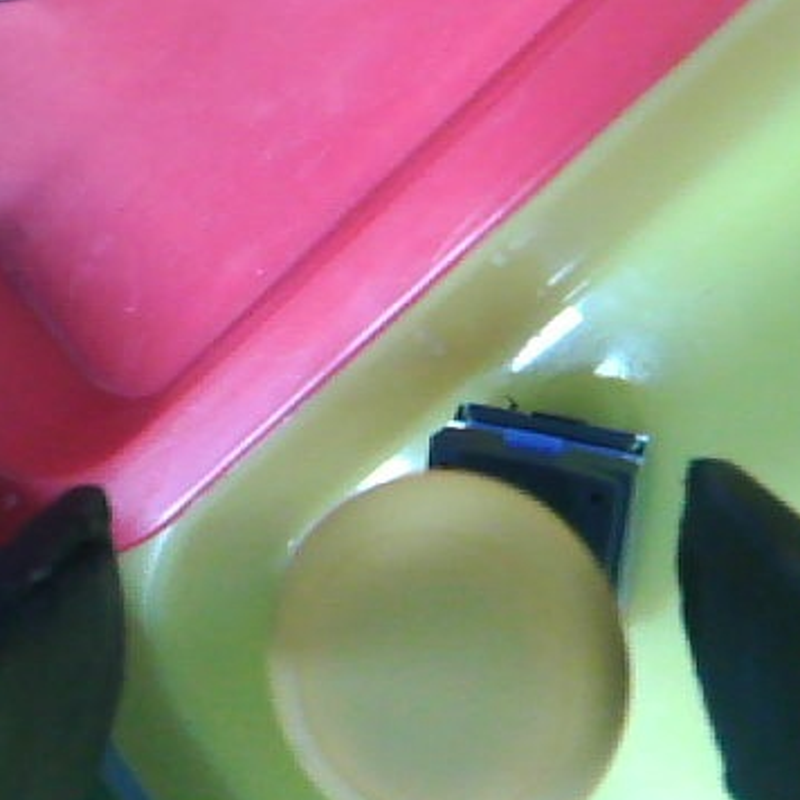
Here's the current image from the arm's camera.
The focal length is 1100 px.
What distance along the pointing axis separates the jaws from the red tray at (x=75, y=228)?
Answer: 0.101 m.
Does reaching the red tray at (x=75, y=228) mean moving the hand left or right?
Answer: Left.
